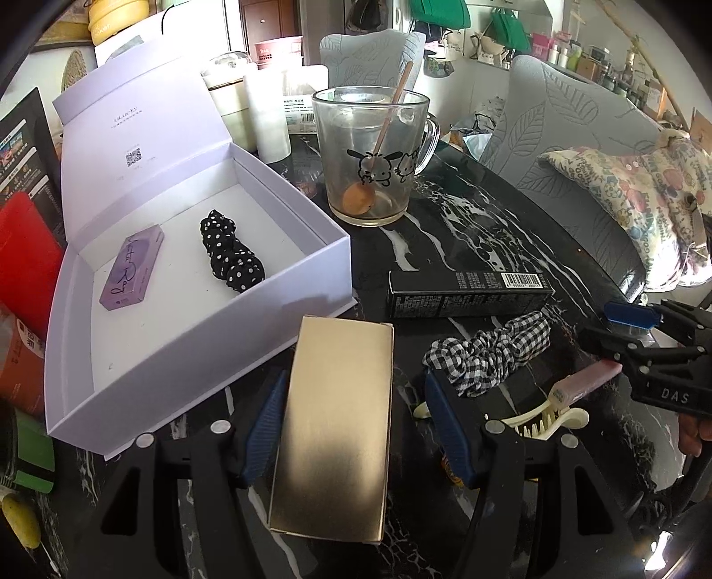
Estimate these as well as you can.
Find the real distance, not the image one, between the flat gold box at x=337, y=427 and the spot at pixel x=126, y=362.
around 17.3 centimetres
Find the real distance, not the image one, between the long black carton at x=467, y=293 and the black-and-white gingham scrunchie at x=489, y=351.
around 4.0 centimetres
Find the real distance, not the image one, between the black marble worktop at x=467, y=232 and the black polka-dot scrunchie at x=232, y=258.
around 19.6 centimetres
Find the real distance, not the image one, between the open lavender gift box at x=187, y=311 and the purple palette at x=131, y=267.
around 8.6 centimetres
